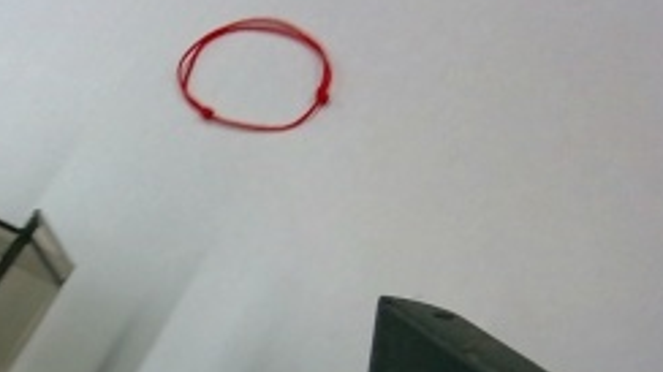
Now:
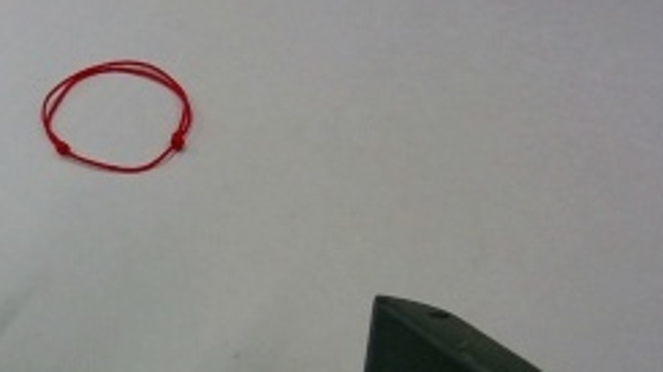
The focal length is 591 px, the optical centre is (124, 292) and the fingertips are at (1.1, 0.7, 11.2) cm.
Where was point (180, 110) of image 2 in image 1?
[320, 64]
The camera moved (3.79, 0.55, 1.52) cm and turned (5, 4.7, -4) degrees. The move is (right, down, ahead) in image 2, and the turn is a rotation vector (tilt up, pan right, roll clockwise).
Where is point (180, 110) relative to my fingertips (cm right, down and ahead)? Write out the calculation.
Match in image 1: (320, 64)
Lens distortion: small
With the camera's turn undone = (320, 64) rotated by (-5, -4.7, 4) degrees = (276, 138)
Shift in x = 276 - 180 = 96 px
Pixels from centre = 276 - 124 = 152 px
Depth = (focal length · move right - pixels from centre · move ahead) / shift = (591 · 3.79 - 152 · 1.52) / 96 = (2239.89 - 231.04) / 96 = 2008.85 / 96 = 20.9 cm
Right of the camera = (x - centre x) · depth / focal length = (180 - 124) · 20.9 / 591 = 2.0 cm
Down from the camera = (y - centre y) · depth / focal length = (110 - 292) · 20.9 / 591 = -6.4 cm
Offset = (right, down, depth) - fingertips = (2.0, -6.4, 20.9) - (1.1, 0.7, 11.2) = (0.9, -7.1, 9.7) cm
Is that point where the fingertips would close? no
